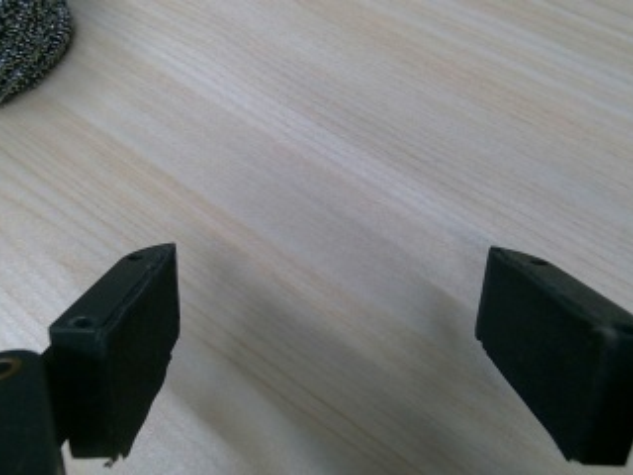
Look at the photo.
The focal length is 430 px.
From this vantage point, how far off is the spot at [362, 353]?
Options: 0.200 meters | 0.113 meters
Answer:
0.113 meters
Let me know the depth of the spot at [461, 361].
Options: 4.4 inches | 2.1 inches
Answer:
4.4 inches
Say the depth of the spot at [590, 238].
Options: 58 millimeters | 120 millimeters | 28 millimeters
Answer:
120 millimeters
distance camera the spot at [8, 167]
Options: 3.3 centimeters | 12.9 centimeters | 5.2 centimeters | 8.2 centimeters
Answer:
12.9 centimeters
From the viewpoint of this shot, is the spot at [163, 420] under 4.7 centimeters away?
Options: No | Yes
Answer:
No
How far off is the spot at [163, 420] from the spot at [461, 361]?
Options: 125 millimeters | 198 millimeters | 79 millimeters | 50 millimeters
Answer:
79 millimeters
